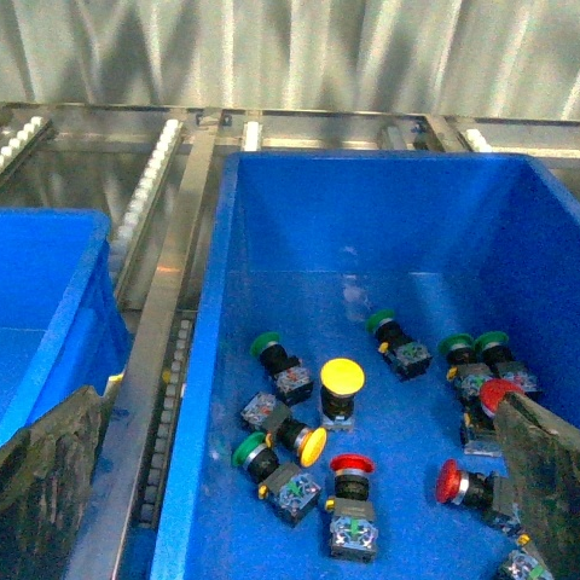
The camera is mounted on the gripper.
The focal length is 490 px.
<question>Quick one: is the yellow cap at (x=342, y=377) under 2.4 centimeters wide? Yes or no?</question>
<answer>No.</answer>
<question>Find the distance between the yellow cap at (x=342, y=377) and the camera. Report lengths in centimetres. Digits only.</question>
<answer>47.3</answer>
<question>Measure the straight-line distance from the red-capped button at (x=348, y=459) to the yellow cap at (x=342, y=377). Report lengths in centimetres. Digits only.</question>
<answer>7.9</answer>
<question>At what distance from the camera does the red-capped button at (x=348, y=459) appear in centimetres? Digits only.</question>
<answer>43.1</answer>
